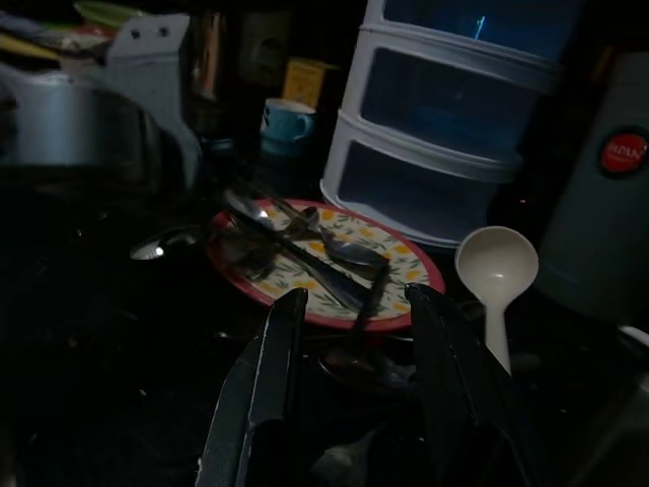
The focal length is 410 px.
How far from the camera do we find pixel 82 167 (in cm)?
17.6

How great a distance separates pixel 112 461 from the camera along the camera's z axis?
6.96 inches

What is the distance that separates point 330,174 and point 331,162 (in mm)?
13

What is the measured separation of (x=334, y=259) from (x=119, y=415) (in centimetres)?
21.4

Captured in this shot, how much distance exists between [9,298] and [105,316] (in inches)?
2.28

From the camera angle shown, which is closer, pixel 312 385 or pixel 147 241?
pixel 312 385

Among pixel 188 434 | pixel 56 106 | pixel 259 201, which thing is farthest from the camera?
pixel 259 201

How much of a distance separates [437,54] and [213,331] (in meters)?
0.323

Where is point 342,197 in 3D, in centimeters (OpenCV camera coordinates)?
(1.9, -4.6, 48.8)

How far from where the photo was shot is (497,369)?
0.254 feet

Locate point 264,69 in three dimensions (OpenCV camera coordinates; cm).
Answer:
(-10.8, -28.8, 70.2)

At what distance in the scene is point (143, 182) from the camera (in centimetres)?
21.1

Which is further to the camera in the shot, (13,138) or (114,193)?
(114,193)

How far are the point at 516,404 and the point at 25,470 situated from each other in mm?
195

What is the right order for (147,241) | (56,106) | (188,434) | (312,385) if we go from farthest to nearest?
(147,241) → (312,385) → (188,434) → (56,106)

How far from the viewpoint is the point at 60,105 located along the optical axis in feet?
0.557

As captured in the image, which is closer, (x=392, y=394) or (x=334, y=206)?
(x=392, y=394)

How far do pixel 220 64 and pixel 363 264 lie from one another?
0.507 meters

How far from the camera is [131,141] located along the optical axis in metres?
0.194

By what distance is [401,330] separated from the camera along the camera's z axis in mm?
286

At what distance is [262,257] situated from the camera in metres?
0.341

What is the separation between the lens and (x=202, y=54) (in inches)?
27.53

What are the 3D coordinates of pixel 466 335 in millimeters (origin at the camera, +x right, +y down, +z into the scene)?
(29, 21, 84)
